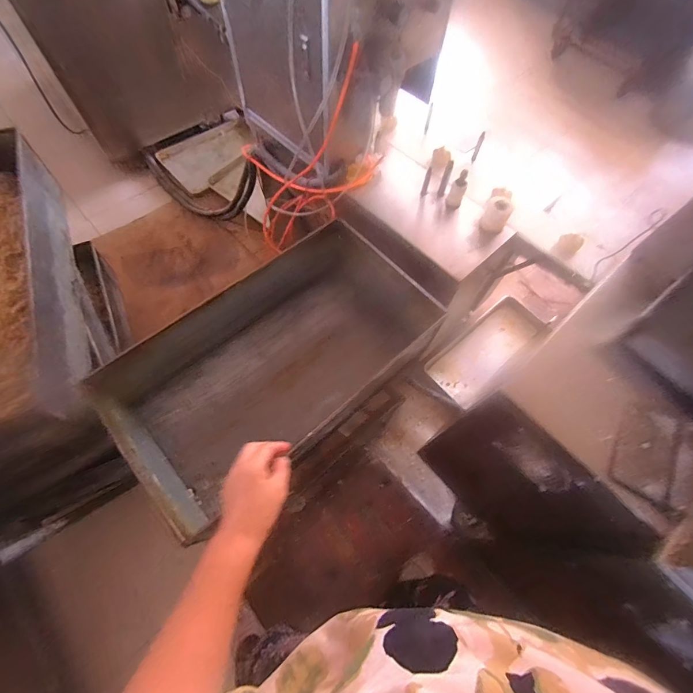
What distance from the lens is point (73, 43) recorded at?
5.856 feet

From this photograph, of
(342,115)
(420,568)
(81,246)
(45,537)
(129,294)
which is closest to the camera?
(45,537)

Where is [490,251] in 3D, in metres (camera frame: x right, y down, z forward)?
(0.429, -0.282, 1.041)

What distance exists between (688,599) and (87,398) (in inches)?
44.01

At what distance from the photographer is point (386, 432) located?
1.488 m

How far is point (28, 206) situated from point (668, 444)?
4.826 feet

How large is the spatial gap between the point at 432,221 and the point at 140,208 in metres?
2.091

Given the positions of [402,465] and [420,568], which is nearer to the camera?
[420,568]

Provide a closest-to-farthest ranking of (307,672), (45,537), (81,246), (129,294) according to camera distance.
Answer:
(307,672)
(45,537)
(81,246)
(129,294)

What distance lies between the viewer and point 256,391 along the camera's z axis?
108.7cm

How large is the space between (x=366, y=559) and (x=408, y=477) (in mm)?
376

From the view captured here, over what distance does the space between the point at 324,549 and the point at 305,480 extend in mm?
227

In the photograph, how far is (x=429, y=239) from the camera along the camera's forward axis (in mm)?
1038

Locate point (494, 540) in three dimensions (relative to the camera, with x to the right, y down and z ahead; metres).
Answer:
(0.429, 0.560, 1.008)

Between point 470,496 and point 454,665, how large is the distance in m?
0.900

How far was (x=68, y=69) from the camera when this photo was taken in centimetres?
180.8

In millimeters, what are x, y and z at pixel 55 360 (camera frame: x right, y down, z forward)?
(-668, 32, 820)

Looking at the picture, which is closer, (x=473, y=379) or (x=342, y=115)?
(x=342, y=115)

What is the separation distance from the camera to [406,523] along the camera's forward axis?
4.036 feet

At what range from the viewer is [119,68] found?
1.950 meters

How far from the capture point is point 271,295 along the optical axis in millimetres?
1110

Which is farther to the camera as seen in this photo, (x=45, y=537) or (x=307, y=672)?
(x=45, y=537)

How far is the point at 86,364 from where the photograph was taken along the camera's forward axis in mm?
969
